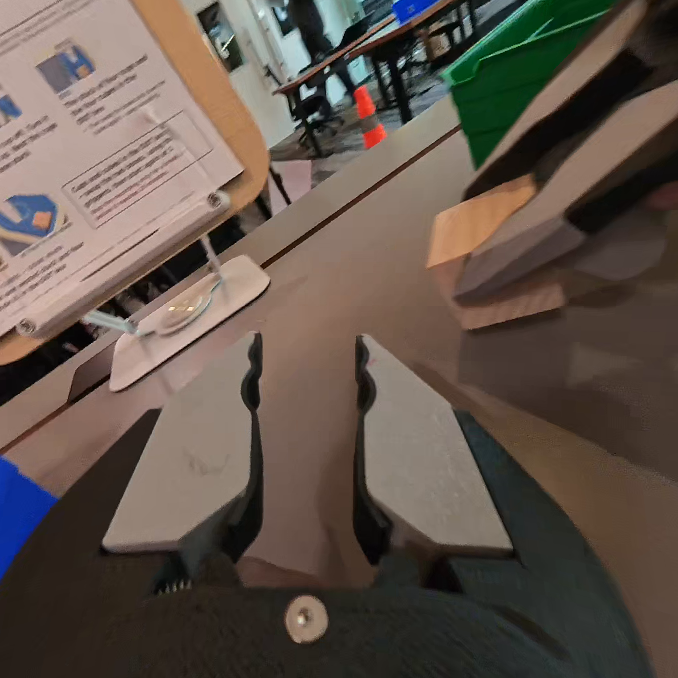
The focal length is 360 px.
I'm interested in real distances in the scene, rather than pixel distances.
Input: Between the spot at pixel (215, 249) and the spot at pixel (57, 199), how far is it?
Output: roughly 165.6 centimeters
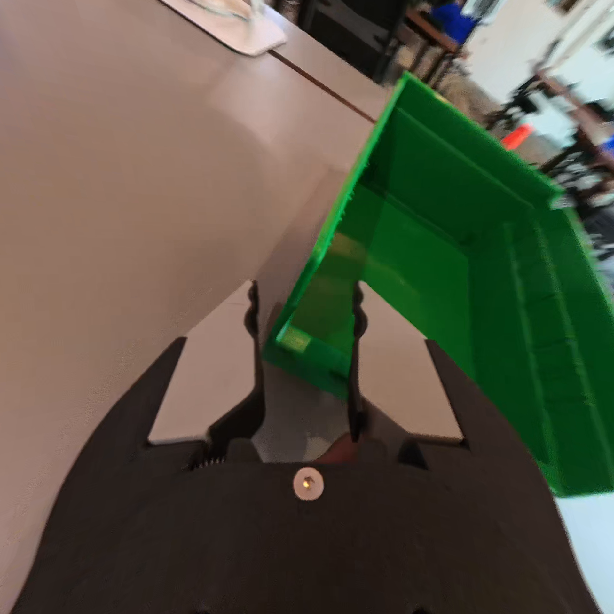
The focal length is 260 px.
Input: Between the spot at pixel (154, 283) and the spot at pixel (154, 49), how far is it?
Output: roughly 29.7 centimeters
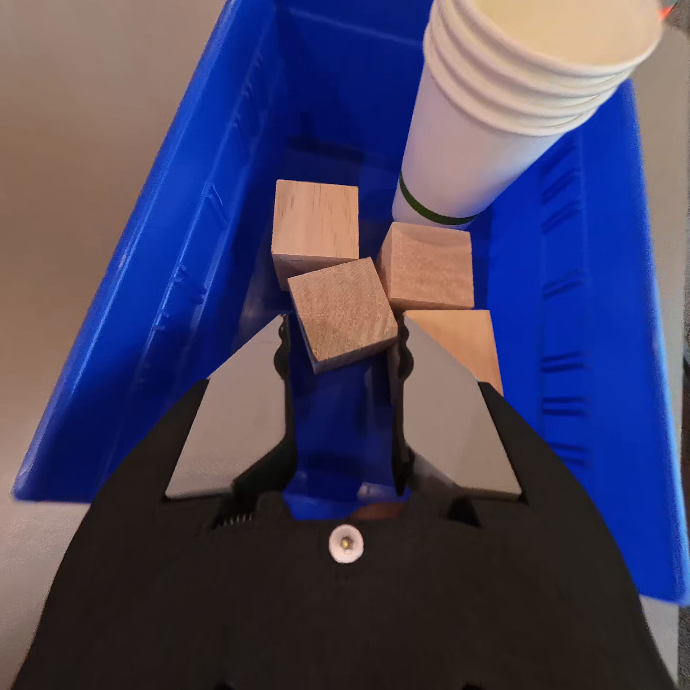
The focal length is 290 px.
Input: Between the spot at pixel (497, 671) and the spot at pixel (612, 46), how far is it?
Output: roughly 19.0 centimeters
